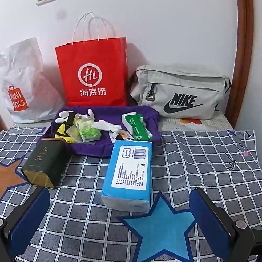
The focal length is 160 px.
* **width of the blue tissue pack @ (129, 172) in scene (cm):** 9.0
* **camera depth of the blue tissue pack @ (129, 172) (cm):** 31.6
